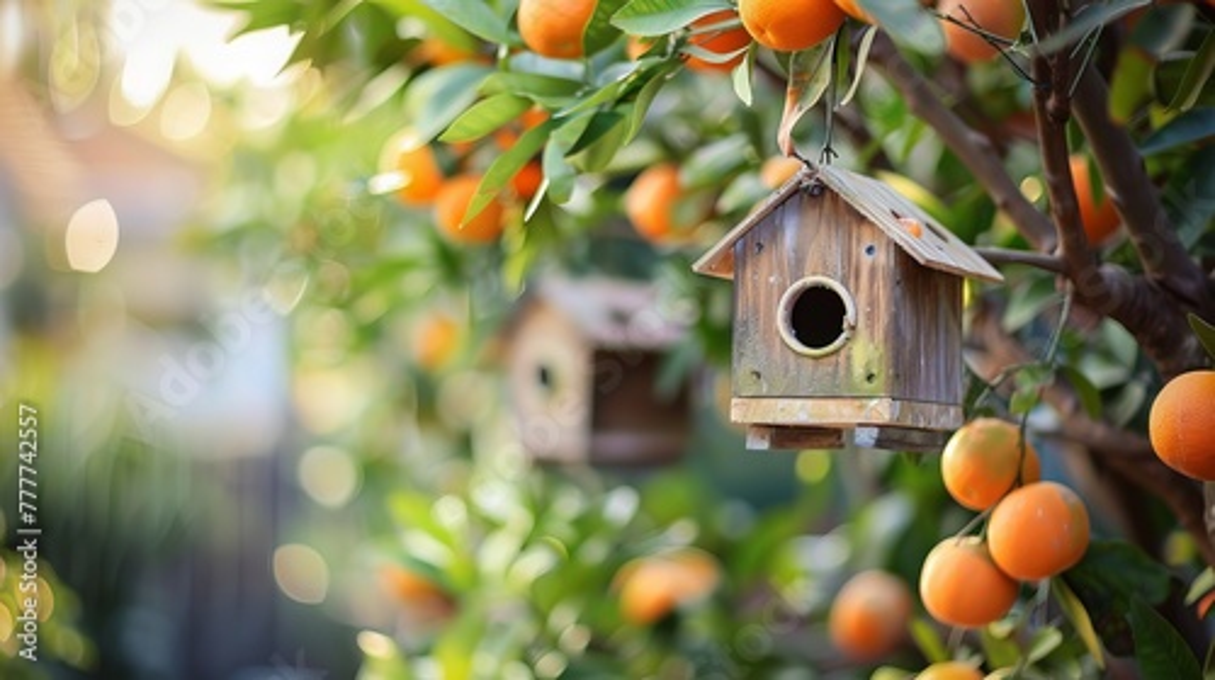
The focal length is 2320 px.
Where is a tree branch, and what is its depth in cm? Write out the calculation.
Pixel: (963, 142)
Edge pixels: (873, 42), (1053, 248)
Apparent size = √((1053 − 873)² + (248 − 42)²) = 274 px
True size ≈ 19.8 cm
Depth = focal length × true size / apparent size = 2320 × 19.8 / 274 = 167.6 cm
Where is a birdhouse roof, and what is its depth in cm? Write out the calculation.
Pixel: (873, 210)
Edge pixels: (735, 227), (999, 273)
Apparent size = √((999 − 735)² + (273 − 227)²) = 268 px
True size ≈ 17.8 cm
Depth = focal length × true size / apparent size = 2320 × 17.8 / 268 = 154.1 cm
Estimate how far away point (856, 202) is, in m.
1.53
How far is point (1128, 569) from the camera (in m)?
1.68
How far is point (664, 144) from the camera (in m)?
2.12
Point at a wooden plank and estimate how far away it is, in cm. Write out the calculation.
Pixel: (846, 414)
Edge pixels: (730, 409), (961, 416)
Apparent size = √((961 − 730)² + (416 − 409)²) = 231 px
True size ≈ 15.4 cm
Depth = focal length × true size / apparent size = 2320 × 15.4 / 231 = 154.7 cm
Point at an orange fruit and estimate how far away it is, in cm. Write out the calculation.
Pixel: (1038, 530)
Edge pixels: (995, 559), (1082, 501)
Apparent size = √((1082 − 995)² + (559 − 501)²) = 105 px
True size ≈ 7.1 cm
Depth = focal length × true size / apparent size = 2320 × 7.1 / 105 = 156.9 cm
